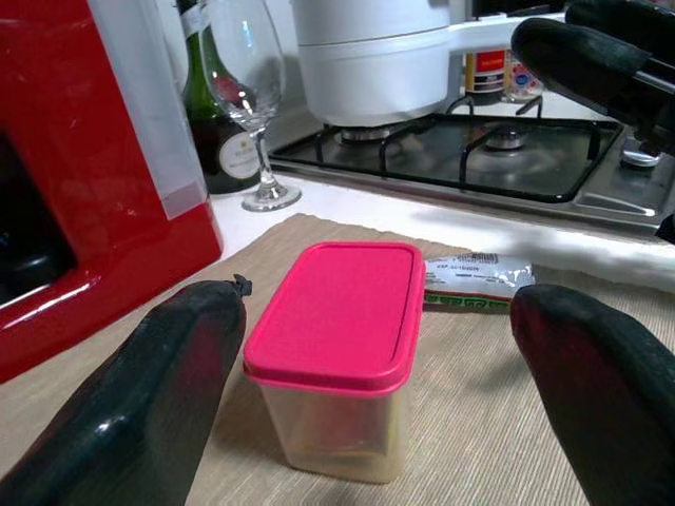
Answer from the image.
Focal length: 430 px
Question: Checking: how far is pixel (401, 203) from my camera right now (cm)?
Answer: Roughly 41.3 centimeters from the viewpoint.

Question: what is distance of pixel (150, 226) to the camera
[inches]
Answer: It's roughly 11.9 inches from the lens.

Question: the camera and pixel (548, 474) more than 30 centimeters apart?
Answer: No.

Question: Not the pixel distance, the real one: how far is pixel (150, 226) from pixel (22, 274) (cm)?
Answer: It's about 8.2 centimeters.

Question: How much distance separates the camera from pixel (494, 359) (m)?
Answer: 0.225 meters or so.

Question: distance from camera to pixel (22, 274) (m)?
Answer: About 0.275 meters.

